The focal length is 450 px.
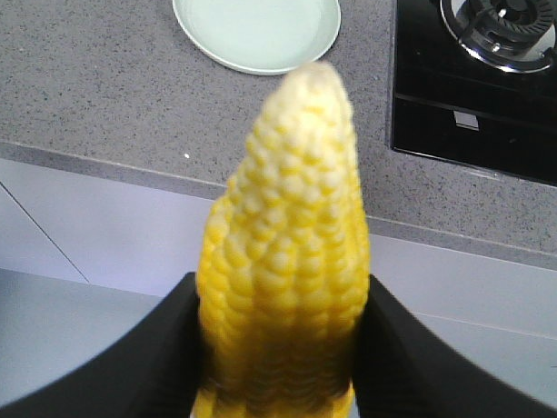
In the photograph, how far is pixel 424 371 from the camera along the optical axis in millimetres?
74

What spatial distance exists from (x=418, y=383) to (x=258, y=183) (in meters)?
0.044

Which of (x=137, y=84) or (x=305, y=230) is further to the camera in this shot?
(x=137, y=84)

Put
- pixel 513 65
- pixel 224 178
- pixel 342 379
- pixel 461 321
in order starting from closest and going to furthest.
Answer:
pixel 342 379 → pixel 224 178 → pixel 513 65 → pixel 461 321

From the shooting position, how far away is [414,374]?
7.3cm

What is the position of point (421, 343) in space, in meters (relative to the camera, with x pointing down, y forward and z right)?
(0.025, 0.084, 0.026)

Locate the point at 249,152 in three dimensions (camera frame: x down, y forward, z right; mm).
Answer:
(-11, 89, -6)

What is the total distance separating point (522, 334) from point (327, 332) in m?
0.894

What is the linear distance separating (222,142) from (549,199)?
37.3cm

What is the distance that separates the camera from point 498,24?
562mm

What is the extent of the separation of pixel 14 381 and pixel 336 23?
3.601ft

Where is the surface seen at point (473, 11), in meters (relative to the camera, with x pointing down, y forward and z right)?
(-0.257, 0.578, 0.254)

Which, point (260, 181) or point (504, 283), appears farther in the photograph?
point (504, 283)

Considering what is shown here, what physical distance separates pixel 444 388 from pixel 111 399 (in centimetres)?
4.9

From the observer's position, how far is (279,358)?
0.099 meters

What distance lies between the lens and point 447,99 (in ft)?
1.768

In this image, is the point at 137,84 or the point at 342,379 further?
the point at 137,84

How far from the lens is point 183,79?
1.614 ft

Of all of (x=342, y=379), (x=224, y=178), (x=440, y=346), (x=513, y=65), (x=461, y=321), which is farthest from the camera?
(x=461, y=321)

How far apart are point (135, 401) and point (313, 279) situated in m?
0.041

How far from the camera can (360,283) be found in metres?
0.100

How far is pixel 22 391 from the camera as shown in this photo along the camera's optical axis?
1094mm

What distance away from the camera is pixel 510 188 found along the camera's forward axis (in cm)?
50.6
